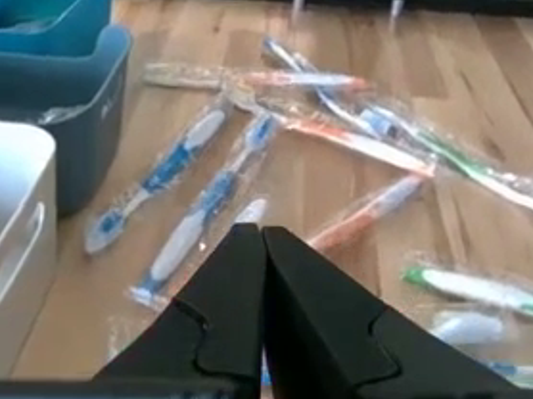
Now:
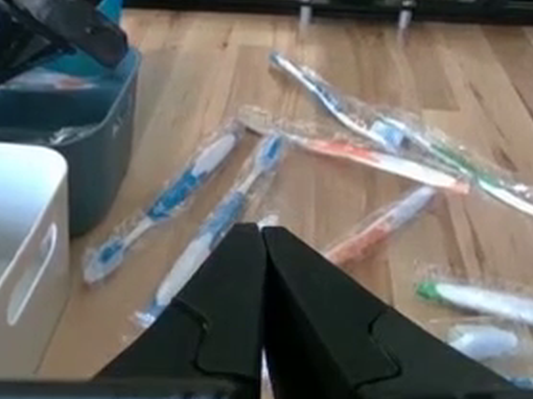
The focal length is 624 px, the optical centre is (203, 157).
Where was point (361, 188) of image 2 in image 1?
[350, 174]
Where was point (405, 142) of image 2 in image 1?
[392, 131]
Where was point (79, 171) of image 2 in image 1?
[67, 150]
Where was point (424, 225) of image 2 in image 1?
[412, 212]
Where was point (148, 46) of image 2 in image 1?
[140, 29]
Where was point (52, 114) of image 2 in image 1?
[41, 93]
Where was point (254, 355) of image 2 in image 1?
on the gripper
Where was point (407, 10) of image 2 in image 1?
out of view
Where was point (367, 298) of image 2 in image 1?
on the gripper
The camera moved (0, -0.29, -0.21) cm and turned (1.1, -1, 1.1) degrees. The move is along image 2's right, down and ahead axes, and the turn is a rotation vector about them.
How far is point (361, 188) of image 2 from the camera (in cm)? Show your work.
In image 1: (350, 174)
Lens distortion: small
Corrected for the turn = (350, 174) rotated by (-1.1, 1, -1.1) degrees = (362, 183)
Shift in y = 183 - 188 = -5 px, too small to triangulate
Depth ≈ 42.6 cm
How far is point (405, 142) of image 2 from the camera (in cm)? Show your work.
In image 1: (392, 131)
Lens distortion: small
Corrected for the turn = (392, 131) rotated by (-1.1, 1, -1.1) degrees = (403, 139)
Shift in y = 139 - 142 = -3 px, too small to triangulate
Depth ≈ 47.5 cm
